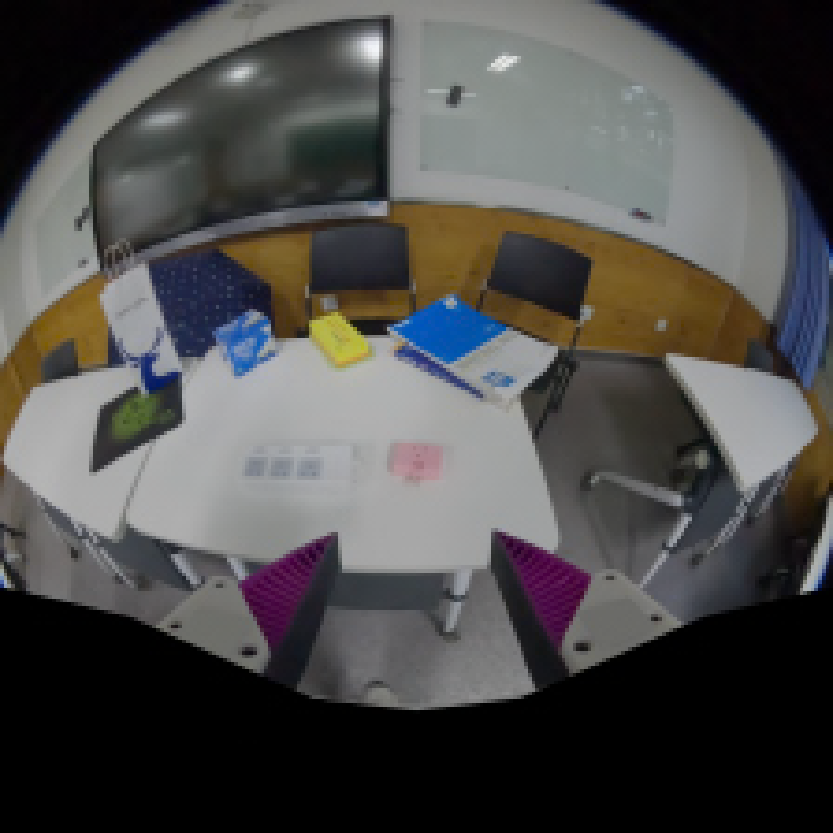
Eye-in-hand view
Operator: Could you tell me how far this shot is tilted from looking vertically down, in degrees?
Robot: 43°
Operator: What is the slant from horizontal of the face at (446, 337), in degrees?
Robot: 3°
